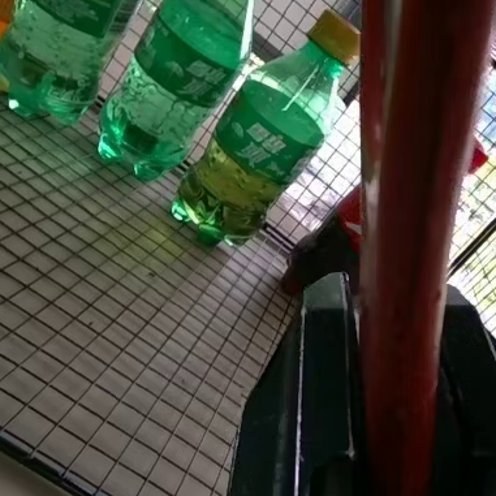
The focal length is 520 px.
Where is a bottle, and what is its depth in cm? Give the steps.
Pixel: (279, 119)
Edges: (199, 233), (345, 22)
Size in the image = sqrt((345 - 199)**2 + (233 - 22)**2) = 257 px
True size ~ 16.0 cm
Distance = focal length * true size / size in the image = 520 * 16.0 / 257 = 32.4 cm
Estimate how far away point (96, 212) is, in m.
0.293
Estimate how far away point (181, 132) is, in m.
0.321
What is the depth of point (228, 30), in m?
0.304
